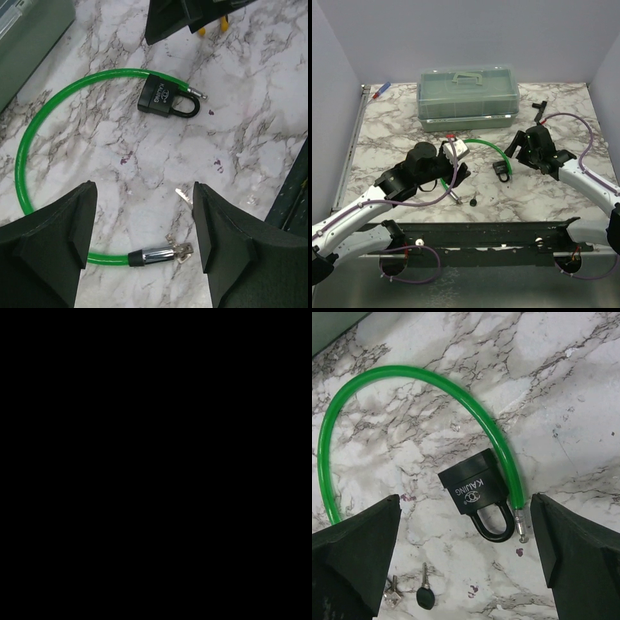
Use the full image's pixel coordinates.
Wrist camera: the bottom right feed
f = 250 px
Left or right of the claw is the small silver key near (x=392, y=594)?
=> Left!
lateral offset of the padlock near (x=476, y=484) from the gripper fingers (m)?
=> Around 0.006 m right.
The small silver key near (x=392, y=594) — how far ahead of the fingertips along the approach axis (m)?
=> Roughly 0.011 m.
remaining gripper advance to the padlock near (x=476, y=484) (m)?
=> About 0.055 m.
